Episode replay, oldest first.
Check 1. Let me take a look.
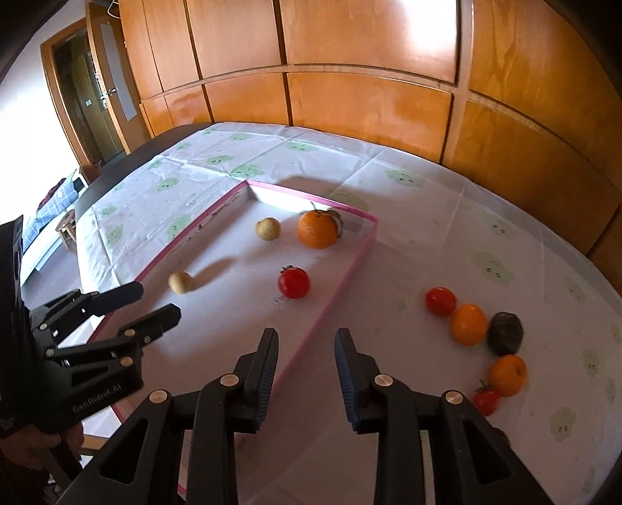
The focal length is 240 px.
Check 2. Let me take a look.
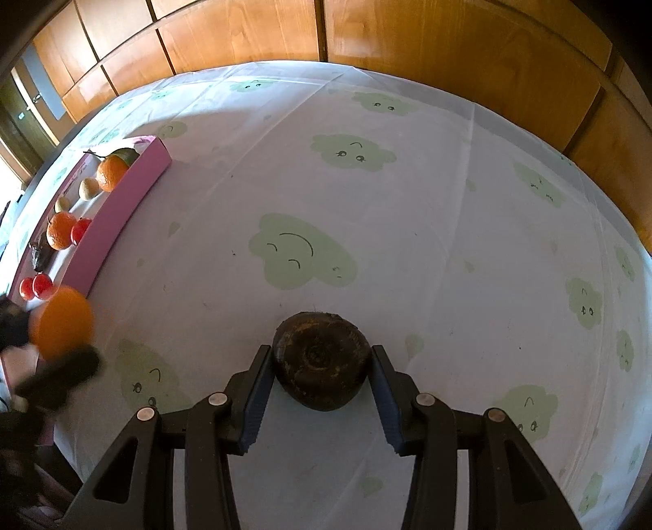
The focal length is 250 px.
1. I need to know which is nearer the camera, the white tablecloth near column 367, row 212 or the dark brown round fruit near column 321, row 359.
dark brown round fruit
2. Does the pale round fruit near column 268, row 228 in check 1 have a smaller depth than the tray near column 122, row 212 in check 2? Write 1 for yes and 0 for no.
0
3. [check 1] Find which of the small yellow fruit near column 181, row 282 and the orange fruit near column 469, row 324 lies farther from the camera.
small yellow fruit
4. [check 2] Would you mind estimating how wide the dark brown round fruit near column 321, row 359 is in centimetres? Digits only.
4.5
